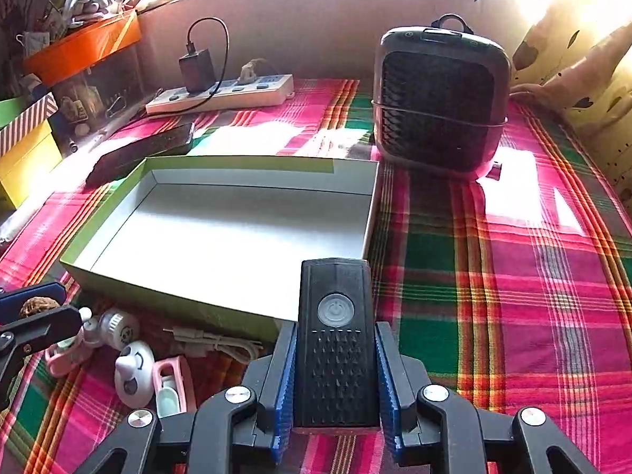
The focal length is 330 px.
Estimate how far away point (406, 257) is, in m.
0.229
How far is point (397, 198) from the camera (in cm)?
27.3
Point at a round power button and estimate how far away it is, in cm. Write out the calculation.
Pixel: (336, 310)
Edges: (319, 302), (352, 318)
Apparent size = √((352 - 319)² + (318 - 302)²) = 37 px
Real size ≈ 1.3 cm
Depth = focal length × real size / apparent size = 330 × 1.3 / 37 = 11.6 cm
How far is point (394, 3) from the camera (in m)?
0.421
